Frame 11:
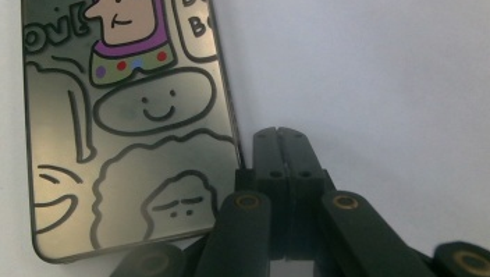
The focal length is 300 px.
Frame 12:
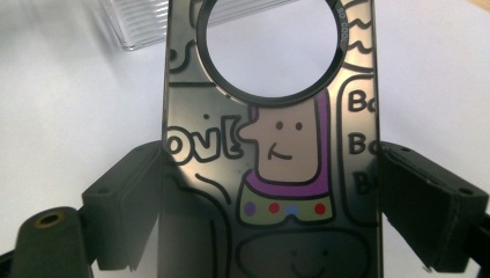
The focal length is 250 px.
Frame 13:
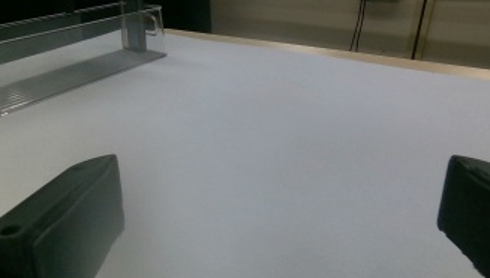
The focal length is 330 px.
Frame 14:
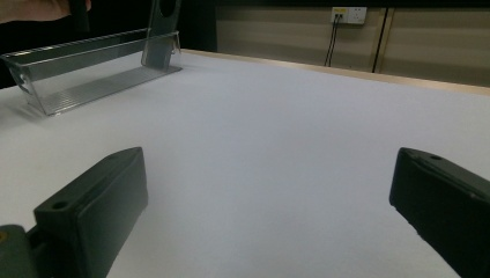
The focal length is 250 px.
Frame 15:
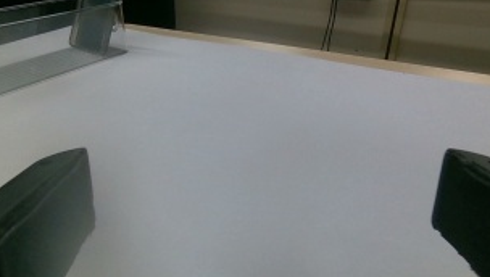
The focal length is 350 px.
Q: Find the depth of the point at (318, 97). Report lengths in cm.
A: 36.9 centimetres
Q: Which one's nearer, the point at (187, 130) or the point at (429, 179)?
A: The point at (429, 179)
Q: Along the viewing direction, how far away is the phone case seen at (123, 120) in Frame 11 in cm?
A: 9.7 centimetres
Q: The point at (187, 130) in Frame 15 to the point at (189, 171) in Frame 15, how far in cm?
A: 6.4 centimetres
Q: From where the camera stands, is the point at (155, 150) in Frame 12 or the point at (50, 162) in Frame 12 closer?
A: The point at (155, 150) in Frame 12
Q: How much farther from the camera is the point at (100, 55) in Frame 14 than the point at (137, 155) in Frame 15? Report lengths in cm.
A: 10.0 centimetres
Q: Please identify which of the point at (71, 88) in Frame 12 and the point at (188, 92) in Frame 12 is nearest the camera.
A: The point at (188, 92) in Frame 12
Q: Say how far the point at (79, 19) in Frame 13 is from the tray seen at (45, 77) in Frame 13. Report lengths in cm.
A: 14.1 centimetres
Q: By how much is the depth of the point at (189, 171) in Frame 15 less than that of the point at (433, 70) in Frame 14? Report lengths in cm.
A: 103.9 centimetres
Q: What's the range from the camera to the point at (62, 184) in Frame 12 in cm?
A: 16.4 centimetres
